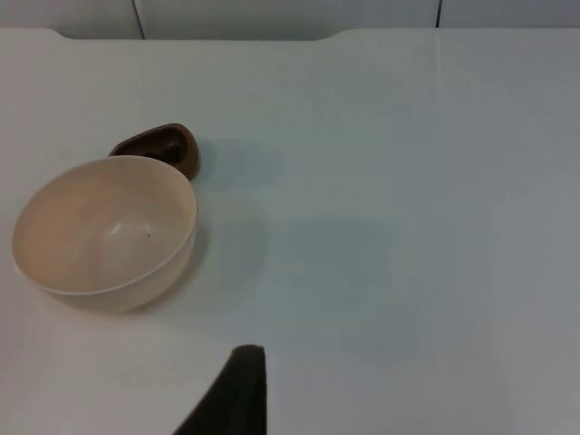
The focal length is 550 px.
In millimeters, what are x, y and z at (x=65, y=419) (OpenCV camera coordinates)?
(-162, 135, 405)

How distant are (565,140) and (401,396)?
33.2 cm

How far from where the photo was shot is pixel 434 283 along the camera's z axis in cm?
45.8

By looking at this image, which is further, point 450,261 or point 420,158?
point 420,158

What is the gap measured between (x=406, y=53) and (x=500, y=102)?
137mm

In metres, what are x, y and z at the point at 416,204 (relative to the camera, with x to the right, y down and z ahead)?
(0.119, -0.027, 0.518)

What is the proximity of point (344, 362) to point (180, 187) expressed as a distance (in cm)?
19.9

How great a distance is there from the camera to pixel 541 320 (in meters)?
0.430

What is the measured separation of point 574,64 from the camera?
2.107 ft

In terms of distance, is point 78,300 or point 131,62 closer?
point 78,300

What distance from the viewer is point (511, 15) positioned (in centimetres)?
69.5

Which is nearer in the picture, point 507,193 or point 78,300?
point 78,300

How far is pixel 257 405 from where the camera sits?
9.6 cm

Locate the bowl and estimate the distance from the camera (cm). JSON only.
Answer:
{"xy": [104, 231], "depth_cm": 51.4}

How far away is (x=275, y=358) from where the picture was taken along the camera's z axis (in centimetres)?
42.4

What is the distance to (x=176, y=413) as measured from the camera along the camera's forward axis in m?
0.401

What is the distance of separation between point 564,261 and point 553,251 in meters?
0.012

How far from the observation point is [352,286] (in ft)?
1.514
